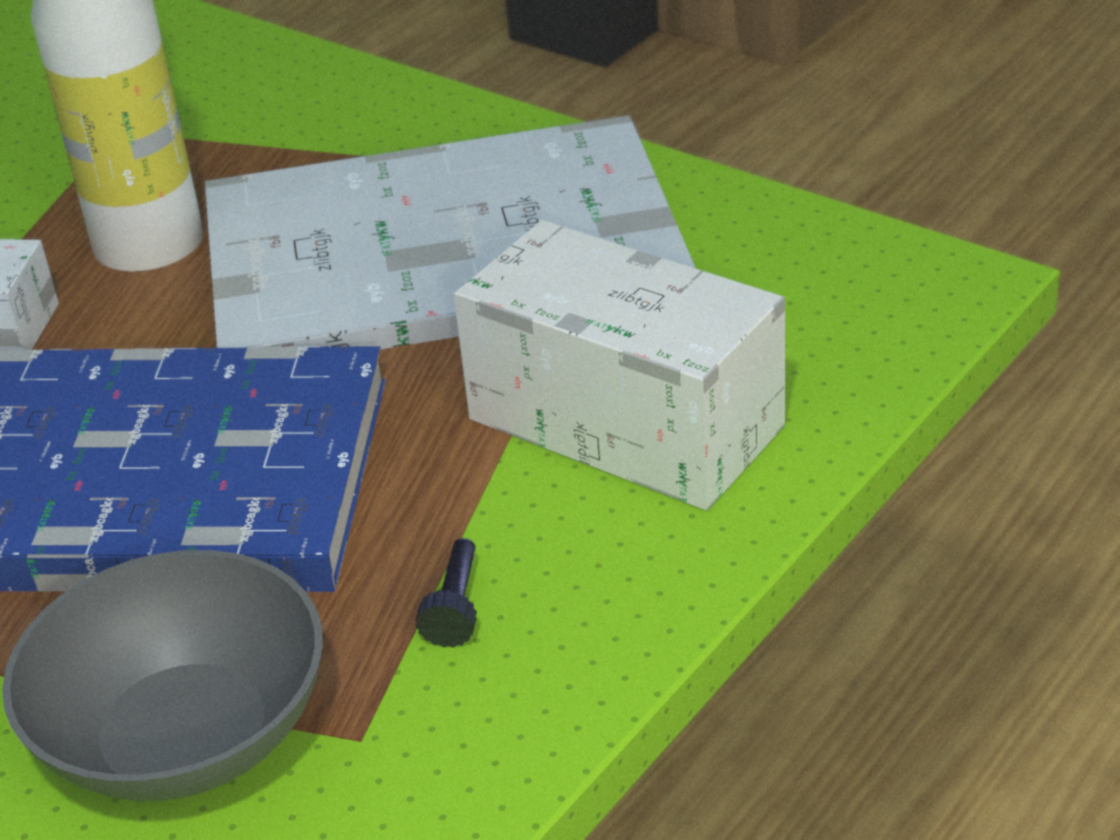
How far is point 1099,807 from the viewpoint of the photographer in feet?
5.347

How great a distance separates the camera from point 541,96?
8.683ft

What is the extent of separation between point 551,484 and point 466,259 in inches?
6.64

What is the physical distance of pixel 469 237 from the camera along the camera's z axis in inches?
39.51

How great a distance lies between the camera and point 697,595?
80.6 centimetres

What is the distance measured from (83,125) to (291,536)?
0.917 ft

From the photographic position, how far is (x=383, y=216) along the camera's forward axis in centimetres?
102.6

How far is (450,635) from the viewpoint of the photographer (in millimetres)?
787

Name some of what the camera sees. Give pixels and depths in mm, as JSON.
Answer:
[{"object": "bowl", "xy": [164, 674], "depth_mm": 784}, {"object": "box", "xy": [624, 360], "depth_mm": 821}]

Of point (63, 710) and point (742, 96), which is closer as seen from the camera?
point (63, 710)

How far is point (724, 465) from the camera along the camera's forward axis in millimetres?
845

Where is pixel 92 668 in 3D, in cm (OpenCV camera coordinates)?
(-18.7, 9.9, 77.6)

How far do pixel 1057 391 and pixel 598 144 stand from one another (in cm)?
112.9

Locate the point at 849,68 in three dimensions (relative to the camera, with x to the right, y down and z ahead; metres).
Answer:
(0.395, -0.479, 2.647)

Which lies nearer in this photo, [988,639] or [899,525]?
[988,639]

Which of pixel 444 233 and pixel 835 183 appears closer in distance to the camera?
pixel 444 233

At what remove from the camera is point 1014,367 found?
6.909 ft

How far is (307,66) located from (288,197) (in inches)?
6.96
